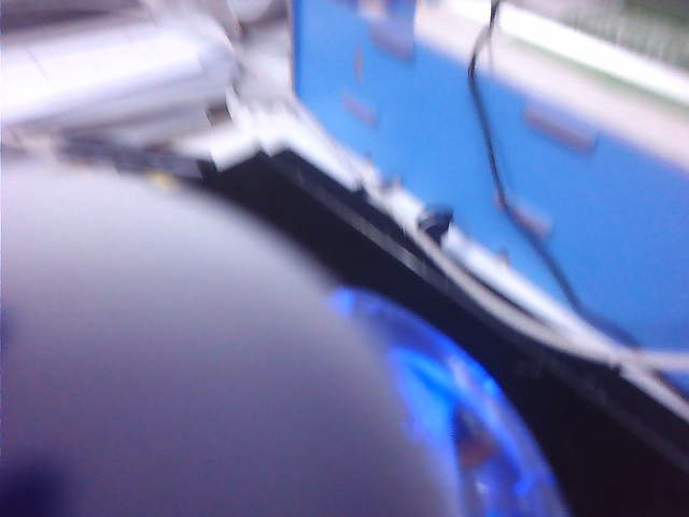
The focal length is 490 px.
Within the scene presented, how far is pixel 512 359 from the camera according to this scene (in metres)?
0.25

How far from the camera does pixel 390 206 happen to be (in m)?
0.34

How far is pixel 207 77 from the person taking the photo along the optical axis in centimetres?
44.3

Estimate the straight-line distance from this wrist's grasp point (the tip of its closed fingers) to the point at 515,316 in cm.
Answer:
20.1

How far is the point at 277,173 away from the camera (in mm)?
344

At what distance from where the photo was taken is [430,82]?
11.74 inches

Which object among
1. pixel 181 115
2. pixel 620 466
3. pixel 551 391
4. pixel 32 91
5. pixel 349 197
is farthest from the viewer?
pixel 181 115

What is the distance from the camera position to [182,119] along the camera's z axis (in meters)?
0.44

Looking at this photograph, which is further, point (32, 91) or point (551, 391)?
point (32, 91)

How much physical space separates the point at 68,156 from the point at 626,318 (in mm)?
385

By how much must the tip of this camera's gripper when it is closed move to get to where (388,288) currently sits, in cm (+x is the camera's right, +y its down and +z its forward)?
(3.0, -1.9, 18.4)

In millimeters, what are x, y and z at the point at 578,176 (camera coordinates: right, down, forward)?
(115, -41, 248)

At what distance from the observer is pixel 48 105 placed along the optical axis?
1.195 ft

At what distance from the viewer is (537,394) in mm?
243

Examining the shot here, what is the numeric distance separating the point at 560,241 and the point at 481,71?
10.3cm

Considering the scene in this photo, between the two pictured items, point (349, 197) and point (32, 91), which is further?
point (32, 91)

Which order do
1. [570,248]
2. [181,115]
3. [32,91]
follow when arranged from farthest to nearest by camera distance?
[181,115]
[32,91]
[570,248]

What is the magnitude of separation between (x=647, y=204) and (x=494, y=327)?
9.3 cm

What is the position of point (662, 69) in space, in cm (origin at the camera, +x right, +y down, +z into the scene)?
(16.2, -9.7, 25.5)

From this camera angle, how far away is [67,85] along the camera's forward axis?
0.38 meters

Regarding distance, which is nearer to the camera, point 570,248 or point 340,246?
point 570,248

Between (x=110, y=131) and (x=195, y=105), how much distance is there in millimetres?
81

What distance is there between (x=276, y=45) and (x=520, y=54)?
326 millimetres

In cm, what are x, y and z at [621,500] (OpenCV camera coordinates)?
(11.6, 10.4, 20.9)

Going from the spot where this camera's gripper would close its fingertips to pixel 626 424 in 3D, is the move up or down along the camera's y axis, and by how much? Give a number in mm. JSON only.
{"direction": "down", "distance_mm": 40}

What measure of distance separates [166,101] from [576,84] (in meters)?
0.32

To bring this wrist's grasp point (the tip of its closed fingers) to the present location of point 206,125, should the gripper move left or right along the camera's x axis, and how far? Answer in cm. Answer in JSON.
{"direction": "left", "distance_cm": 12.1}
